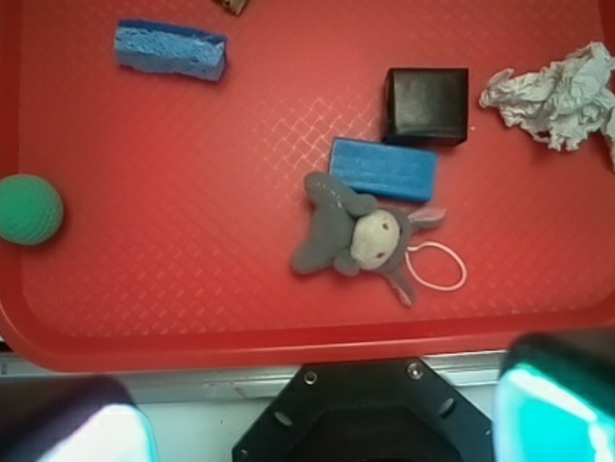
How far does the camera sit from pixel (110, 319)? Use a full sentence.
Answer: Along the camera's viewing axis, pixel (110, 319) is 285mm out.
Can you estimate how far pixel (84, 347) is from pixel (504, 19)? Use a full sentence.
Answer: Pixel (504, 19) and pixel (84, 347) sit about 324mm from each other.
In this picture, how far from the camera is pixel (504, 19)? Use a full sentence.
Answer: The z-distance from the camera to pixel (504, 19) is 290mm.
